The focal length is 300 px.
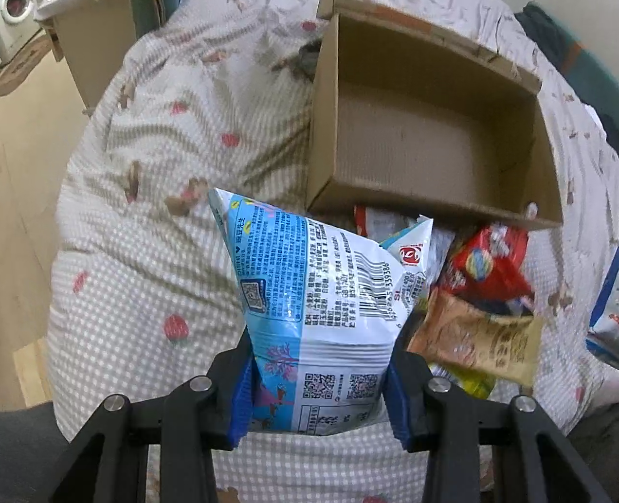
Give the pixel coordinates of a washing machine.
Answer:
(13, 8)

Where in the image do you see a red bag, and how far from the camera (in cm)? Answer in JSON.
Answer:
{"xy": [487, 266], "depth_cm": 21.3}

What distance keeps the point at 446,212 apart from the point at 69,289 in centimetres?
32.3

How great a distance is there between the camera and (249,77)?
34.0 cm

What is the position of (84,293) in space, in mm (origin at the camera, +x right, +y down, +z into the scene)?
(-180, 33, 188)

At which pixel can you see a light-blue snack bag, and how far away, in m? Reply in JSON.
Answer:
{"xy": [312, 310], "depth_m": 0.090}

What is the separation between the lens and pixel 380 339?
0.091 meters

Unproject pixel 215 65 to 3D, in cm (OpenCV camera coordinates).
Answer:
(-13.4, -26.0, 34.7)

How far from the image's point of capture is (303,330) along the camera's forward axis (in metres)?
0.087

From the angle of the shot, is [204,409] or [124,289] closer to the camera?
[204,409]

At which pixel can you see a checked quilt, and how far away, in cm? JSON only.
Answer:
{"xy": [147, 251], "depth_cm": 23.6}

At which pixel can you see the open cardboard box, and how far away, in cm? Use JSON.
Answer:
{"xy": [424, 144], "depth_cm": 33.1}

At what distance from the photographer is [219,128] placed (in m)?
0.302

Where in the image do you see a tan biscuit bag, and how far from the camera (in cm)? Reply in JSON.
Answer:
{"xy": [478, 344], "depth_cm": 20.0}

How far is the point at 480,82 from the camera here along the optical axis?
0.282m

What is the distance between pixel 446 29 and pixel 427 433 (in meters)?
0.541

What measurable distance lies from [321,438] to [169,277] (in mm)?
178

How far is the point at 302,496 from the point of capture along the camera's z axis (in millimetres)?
170

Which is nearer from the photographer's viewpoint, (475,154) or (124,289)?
(124,289)

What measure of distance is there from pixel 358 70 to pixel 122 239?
30.7 cm

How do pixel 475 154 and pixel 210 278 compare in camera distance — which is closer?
pixel 210 278

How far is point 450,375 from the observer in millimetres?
203

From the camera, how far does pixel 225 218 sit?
0.103m
